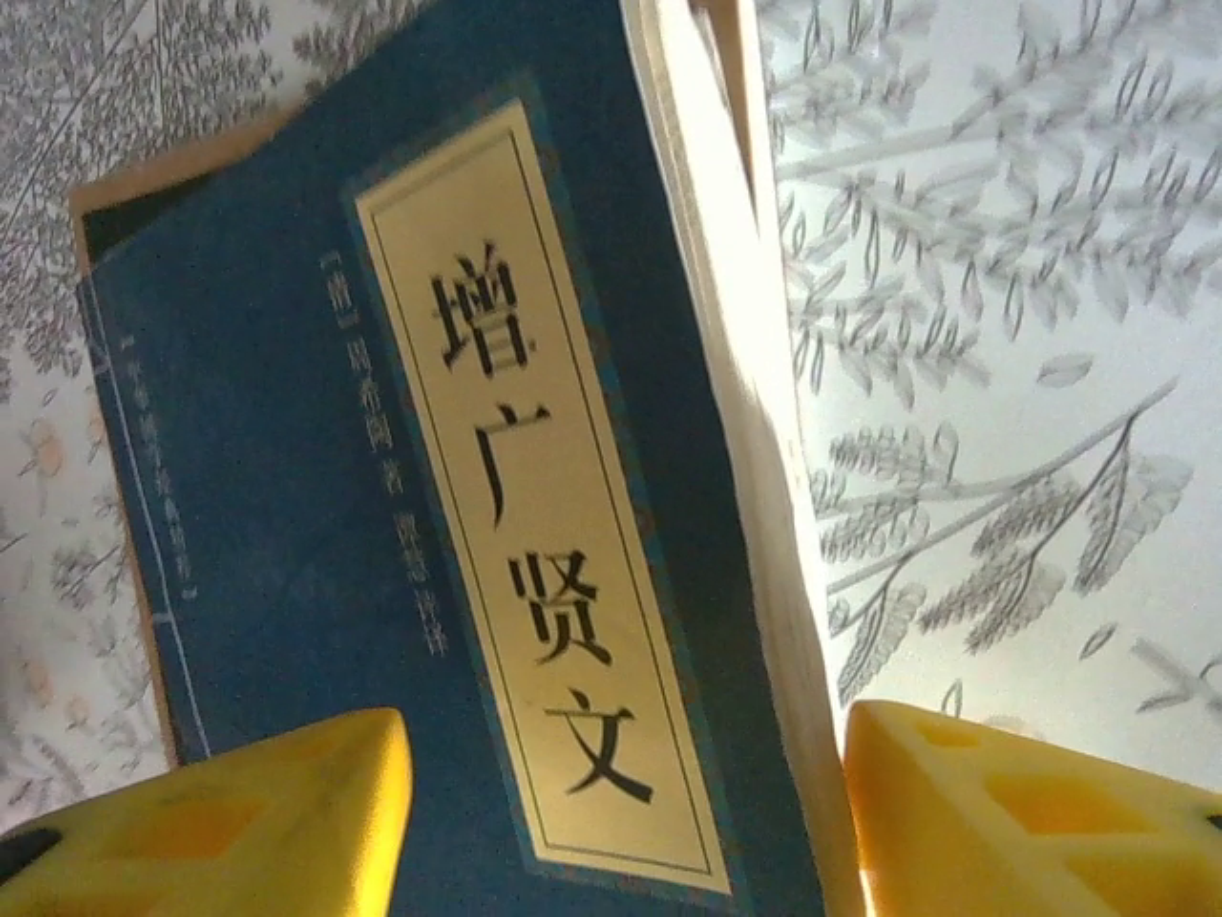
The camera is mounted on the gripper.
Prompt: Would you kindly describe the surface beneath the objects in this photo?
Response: It is a pale surface printed with grey leaves and branches, with a few faint orange touches.

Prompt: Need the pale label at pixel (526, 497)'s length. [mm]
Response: About 90 mm

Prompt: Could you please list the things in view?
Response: A blue book, yellow gripper jaws, and a leaf-patterned surface.

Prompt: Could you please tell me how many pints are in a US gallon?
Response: Eight pints.

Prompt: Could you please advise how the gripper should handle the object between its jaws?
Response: Close gently and evenly on its sides so the pages and cover don't bend or tear.

